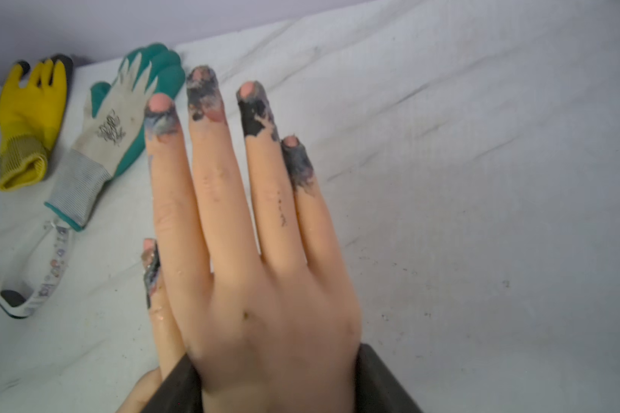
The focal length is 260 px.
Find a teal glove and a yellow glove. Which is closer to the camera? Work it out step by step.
Teal glove: at (108, 147), depth: about 29.4 cm
Yellow glove: at (29, 111), depth: about 35.9 cm
Compare the depths: 29.4 < 35.9
Closer to the camera: teal glove
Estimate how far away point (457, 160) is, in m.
0.185
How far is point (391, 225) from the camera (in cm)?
18.5
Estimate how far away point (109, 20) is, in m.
0.356
